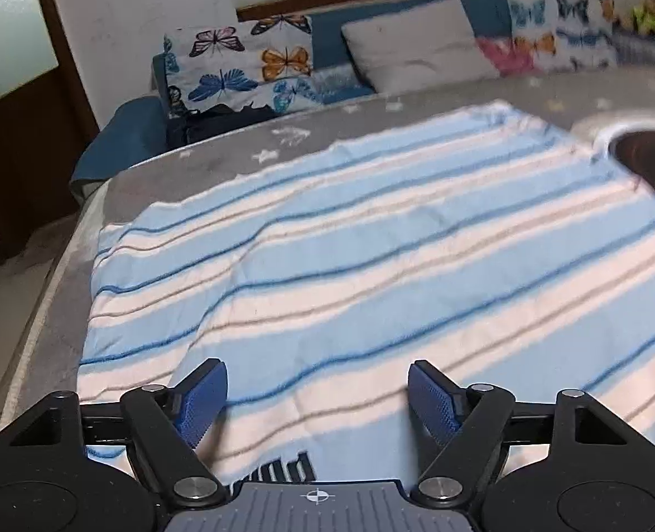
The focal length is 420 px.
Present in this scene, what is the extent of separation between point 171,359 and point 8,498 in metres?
0.156

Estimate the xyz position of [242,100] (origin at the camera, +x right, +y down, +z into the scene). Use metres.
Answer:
(-0.322, -0.631, 1.484)

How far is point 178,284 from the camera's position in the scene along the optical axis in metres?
0.250

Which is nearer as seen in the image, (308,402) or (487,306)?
(308,402)

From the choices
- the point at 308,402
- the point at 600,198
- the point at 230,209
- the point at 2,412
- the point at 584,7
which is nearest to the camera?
the point at 308,402

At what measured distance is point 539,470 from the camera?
0.061m

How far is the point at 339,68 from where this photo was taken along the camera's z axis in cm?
168.0

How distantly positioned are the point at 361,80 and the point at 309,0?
1.725 ft

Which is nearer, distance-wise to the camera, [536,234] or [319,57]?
[536,234]

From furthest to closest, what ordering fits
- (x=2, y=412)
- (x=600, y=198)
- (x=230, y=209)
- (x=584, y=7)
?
(x=584, y=7), (x=230, y=209), (x=600, y=198), (x=2, y=412)

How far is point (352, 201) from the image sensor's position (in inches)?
11.43

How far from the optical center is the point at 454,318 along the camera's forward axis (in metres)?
0.191

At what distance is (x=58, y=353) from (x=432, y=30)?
183.2 centimetres

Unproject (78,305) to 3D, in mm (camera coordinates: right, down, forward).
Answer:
(-182, 29, 267)

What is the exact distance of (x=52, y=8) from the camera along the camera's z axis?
131.8 cm

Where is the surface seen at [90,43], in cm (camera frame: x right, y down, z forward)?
(-107.4, -102.0, 148.1)

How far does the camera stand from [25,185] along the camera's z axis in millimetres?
1915

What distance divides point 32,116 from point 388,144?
7.340 feet

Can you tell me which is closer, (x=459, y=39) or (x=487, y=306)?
(x=487, y=306)

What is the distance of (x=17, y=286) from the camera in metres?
1.634

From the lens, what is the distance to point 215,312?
216mm

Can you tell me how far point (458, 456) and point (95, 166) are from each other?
4.071ft

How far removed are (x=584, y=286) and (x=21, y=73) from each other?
8.201 feet
